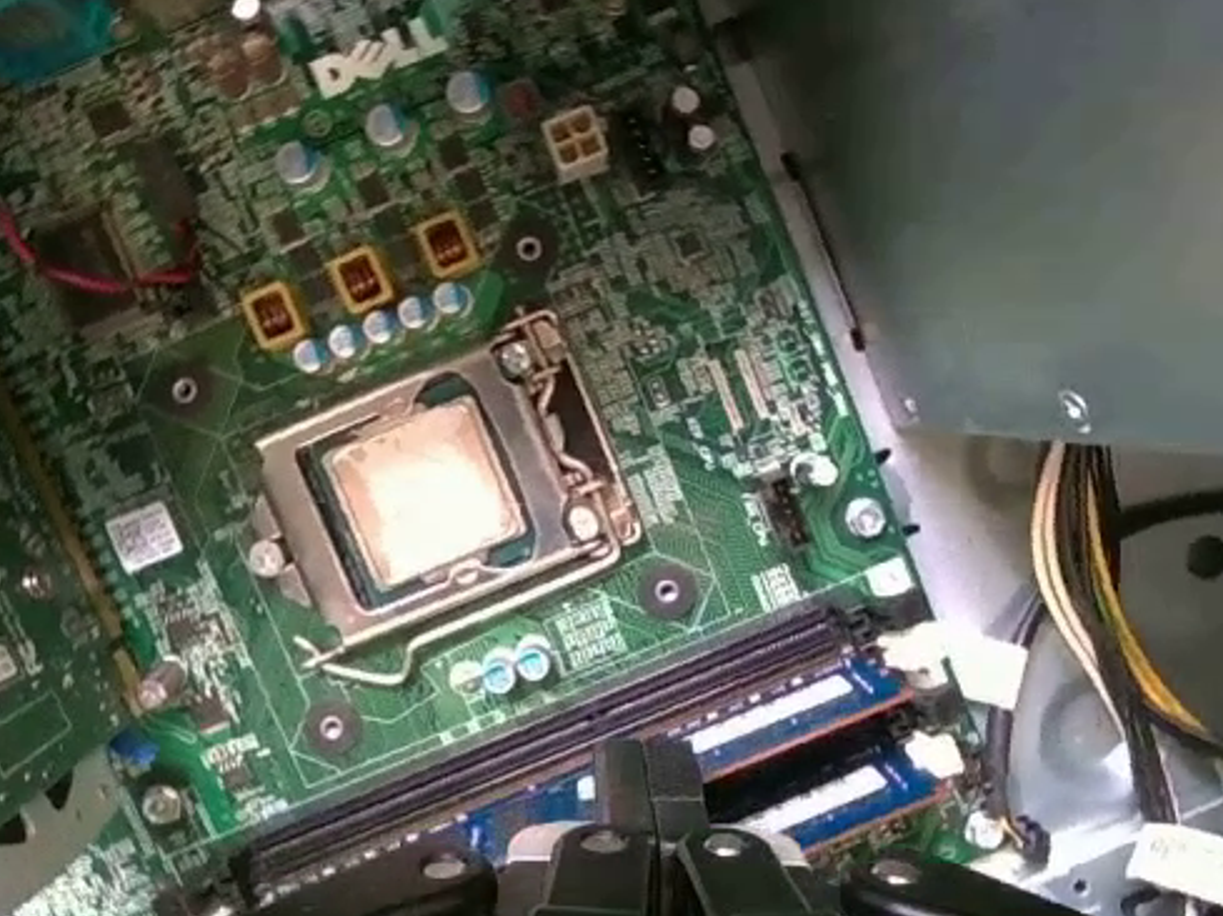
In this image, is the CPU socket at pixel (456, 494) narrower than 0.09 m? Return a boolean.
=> true
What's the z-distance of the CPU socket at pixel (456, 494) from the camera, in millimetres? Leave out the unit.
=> 197
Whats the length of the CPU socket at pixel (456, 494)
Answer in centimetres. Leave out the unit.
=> 7.2
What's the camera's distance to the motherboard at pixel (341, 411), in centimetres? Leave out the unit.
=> 19.7
